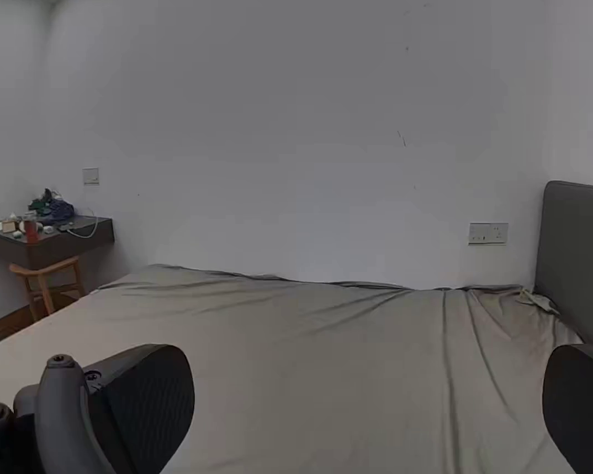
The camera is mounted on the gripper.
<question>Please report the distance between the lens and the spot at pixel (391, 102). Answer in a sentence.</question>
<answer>As far as I can tell, the spot at pixel (391, 102) is 115.2 centimeters from the camera.</answer>
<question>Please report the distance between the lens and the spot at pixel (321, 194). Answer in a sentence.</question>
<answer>As far as I can tell, the spot at pixel (321, 194) is 133.2 centimeters from the camera.</answer>
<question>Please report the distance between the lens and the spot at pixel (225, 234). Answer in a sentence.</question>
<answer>As far as I can tell, the spot at pixel (225, 234) is 151.4 centimeters from the camera.</answer>
